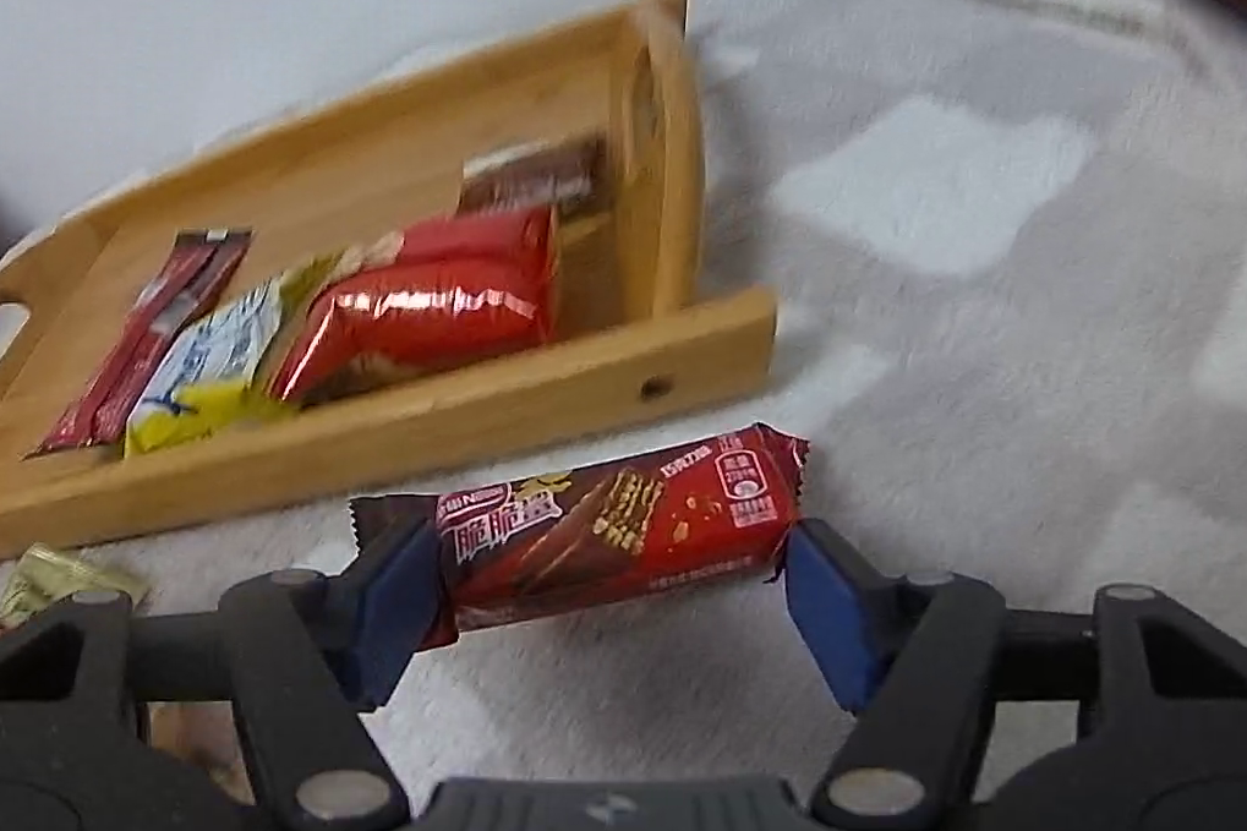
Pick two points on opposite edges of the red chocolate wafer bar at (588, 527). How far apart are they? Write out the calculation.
Real span ≈ 2.2 cm
Edge pixels: (578, 468), (602, 602)
Apparent span = √((602 − 578)² + (602 − 468)²) = 136 px
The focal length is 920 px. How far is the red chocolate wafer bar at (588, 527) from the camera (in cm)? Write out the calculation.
Distance from the camera = focal length × real span / apparent span = 920 × 2.2 / 136 = 14.9 cm
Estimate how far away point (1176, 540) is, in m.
0.156
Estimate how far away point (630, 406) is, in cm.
21.7
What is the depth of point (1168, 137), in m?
0.251
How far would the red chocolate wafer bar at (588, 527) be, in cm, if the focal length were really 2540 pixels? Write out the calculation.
Distance from the camera = focal length × real span / apparent span = 2540 × 2.2 / 136 = 41.1 cm
